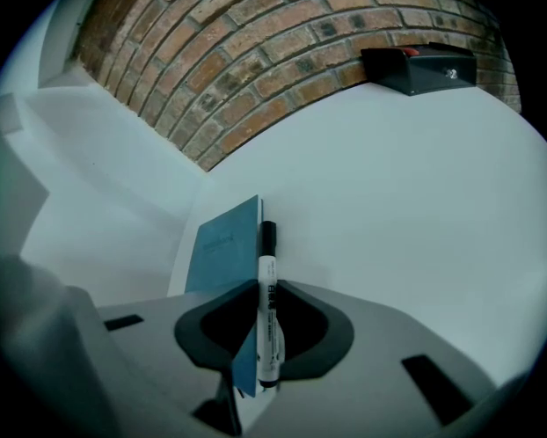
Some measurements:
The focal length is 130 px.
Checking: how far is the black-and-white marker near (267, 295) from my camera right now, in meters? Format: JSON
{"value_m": 0.110}
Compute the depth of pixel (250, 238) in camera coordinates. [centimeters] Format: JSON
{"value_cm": 14.3}
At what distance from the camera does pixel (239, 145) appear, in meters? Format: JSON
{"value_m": 0.353}
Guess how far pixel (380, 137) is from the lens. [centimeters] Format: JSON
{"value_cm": 11.9}
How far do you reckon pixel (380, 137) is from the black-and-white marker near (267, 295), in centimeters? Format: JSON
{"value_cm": 21.4}
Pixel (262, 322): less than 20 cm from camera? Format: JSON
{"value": true}
